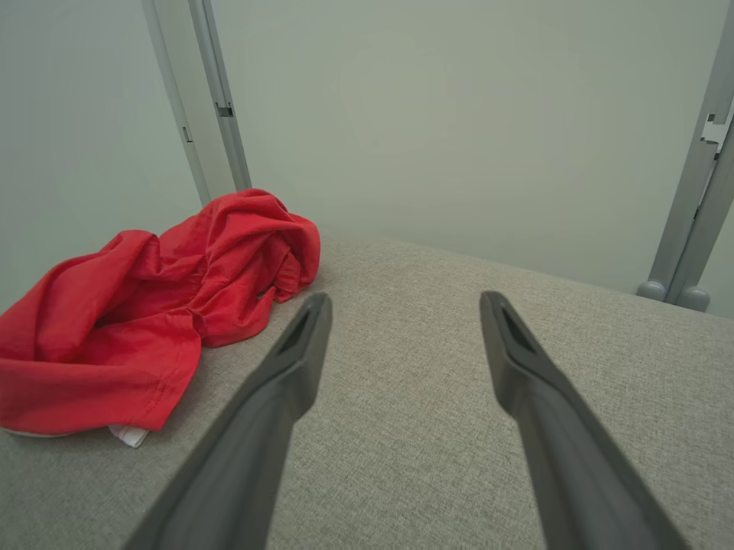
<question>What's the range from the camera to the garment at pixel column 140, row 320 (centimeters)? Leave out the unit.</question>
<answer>28.6</answer>
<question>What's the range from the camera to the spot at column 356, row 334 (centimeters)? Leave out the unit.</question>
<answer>29.3</answer>
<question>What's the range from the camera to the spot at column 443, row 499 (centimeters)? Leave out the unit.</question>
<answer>18.1</answer>
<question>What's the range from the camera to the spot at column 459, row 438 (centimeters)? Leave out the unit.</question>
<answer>20.8</answer>
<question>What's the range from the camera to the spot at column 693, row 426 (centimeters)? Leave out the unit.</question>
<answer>19.7</answer>
